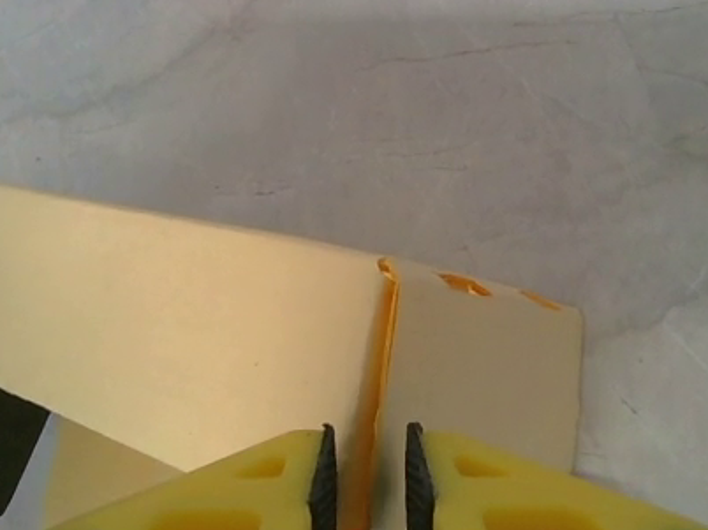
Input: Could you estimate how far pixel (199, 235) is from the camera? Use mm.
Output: 119 millimeters
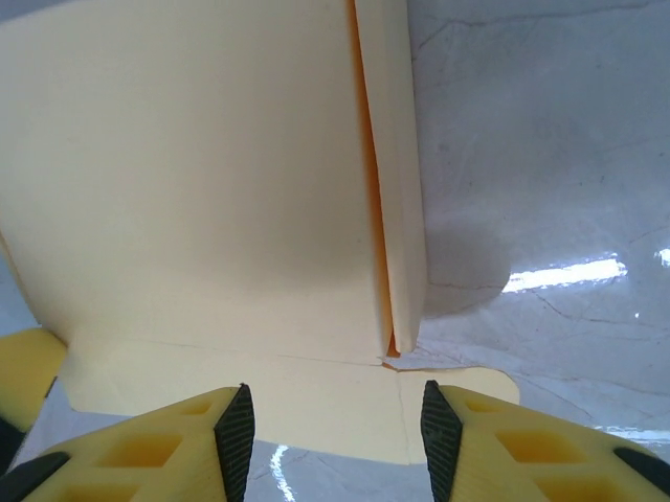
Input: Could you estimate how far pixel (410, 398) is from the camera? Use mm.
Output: 169 millimeters
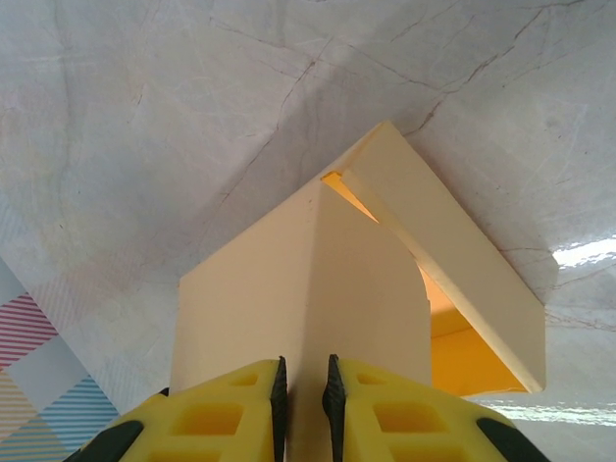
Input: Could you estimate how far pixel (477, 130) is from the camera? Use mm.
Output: 140 millimeters
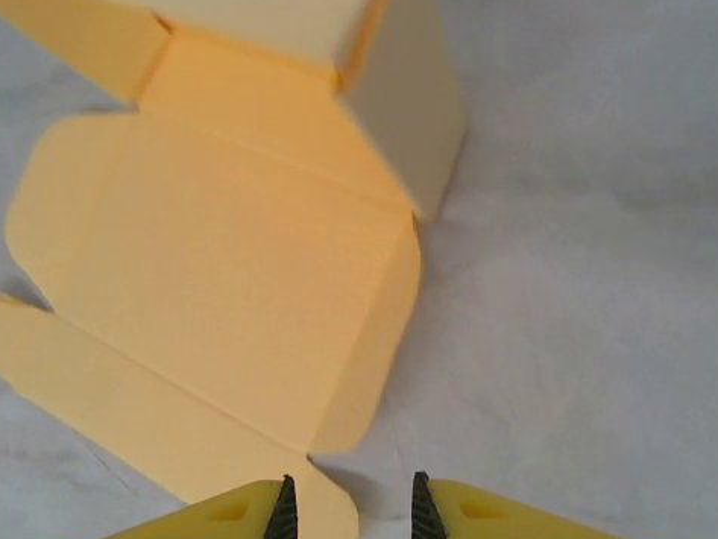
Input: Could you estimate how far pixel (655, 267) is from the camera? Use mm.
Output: 202 millimeters
